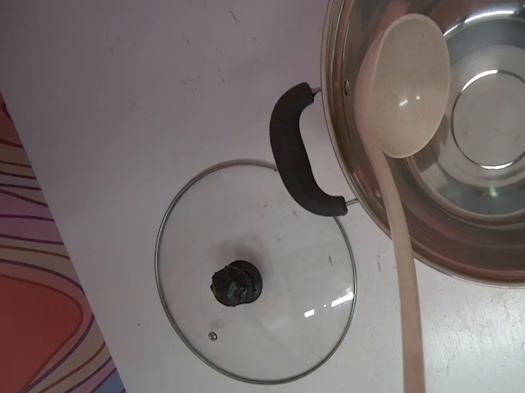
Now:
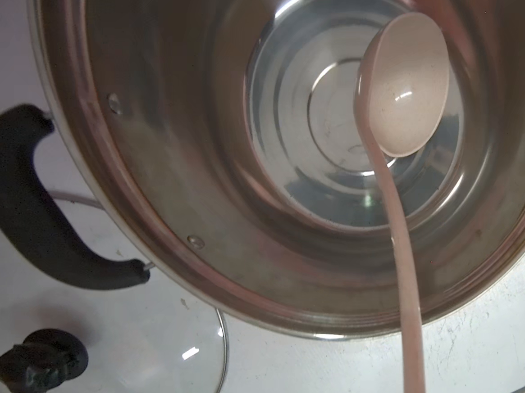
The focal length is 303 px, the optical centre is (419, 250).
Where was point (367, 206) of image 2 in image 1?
[490, 195]
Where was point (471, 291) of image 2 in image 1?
out of view
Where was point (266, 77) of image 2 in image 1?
hidden
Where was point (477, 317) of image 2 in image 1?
out of view
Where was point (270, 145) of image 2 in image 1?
hidden
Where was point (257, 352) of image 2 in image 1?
[376, 313]
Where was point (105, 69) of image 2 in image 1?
[346, 63]
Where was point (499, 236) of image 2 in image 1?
out of view
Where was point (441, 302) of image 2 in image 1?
out of view
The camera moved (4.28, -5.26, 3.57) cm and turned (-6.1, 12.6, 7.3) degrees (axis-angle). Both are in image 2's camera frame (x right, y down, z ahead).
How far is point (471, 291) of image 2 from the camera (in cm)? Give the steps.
Same point in image 1: out of view, so can't triangulate
Depth ≈ 19.2 cm
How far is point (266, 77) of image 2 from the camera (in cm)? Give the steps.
Same point in image 1: hidden, so can't triangulate
Depth ≈ 24.3 cm
